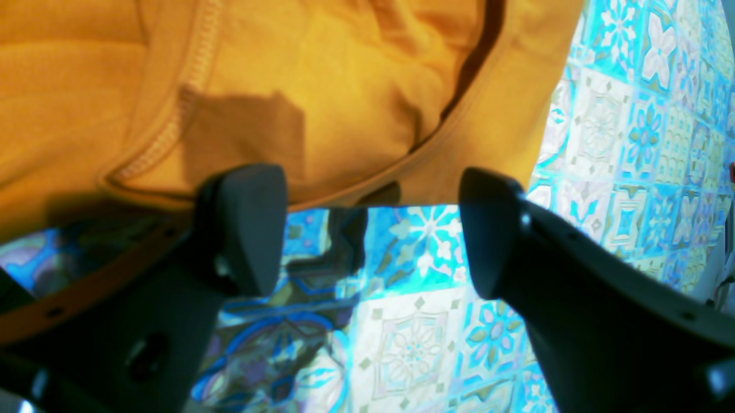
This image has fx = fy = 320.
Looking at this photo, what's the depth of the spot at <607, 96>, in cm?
28.9 cm
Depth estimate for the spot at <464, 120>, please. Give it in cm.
15.4 cm
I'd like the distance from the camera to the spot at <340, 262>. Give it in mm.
181 mm
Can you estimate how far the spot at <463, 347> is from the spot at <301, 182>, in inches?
7.7 in
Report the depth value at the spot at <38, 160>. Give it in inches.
3.8 in
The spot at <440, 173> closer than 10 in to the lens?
yes
